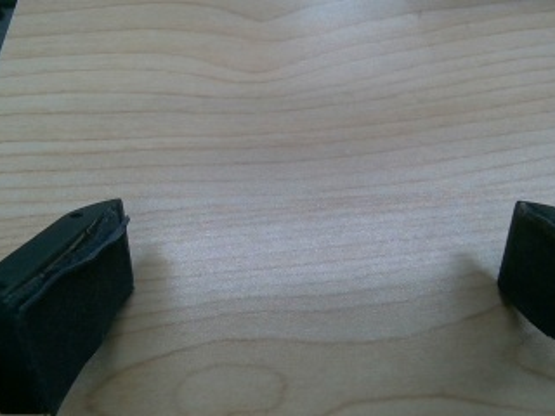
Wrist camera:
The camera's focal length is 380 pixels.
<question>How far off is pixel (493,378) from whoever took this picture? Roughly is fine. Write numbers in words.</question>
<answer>Four inches.</answer>
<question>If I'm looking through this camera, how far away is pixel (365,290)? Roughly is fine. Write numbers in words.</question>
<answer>Four inches.</answer>
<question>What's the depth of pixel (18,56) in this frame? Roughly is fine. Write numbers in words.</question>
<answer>Six inches.</answer>
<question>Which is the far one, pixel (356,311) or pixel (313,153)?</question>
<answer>Pixel (313,153).</answer>
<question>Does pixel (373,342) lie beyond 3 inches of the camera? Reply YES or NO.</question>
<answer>YES.</answer>
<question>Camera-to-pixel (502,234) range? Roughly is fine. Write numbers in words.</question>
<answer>Four inches.</answer>
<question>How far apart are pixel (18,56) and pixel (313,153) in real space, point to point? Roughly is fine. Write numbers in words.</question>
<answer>Five inches.</answer>
